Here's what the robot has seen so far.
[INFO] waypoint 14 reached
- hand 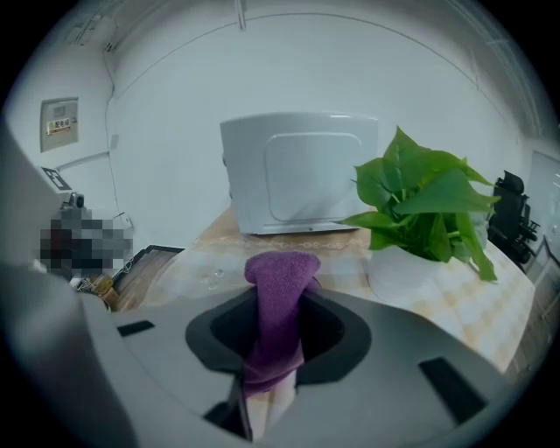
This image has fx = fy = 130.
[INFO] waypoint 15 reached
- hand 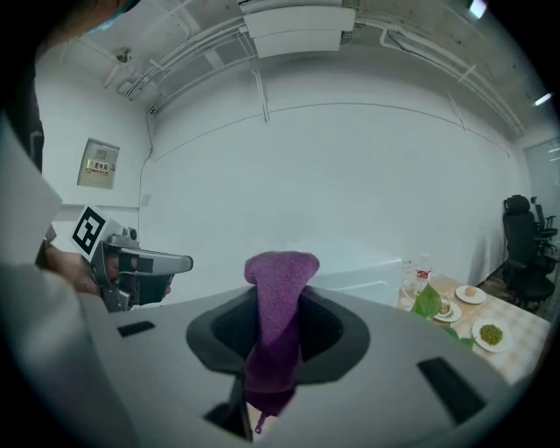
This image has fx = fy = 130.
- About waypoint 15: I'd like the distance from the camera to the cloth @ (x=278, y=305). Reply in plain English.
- The cloth @ (x=278, y=305) sits 7.4 cm from the camera.
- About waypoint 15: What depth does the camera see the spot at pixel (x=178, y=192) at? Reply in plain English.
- From the lens, the spot at pixel (x=178, y=192) is about 122.8 cm away.
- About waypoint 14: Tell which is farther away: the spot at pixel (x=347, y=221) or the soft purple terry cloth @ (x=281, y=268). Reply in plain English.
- Given the spot at pixel (x=347, y=221) and the soft purple terry cloth @ (x=281, y=268), the farther one from the lens is the spot at pixel (x=347, y=221).
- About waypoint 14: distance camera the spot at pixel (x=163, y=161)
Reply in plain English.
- The spot at pixel (x=163, y=161) lies at roughly 91.9 cm from the camera.
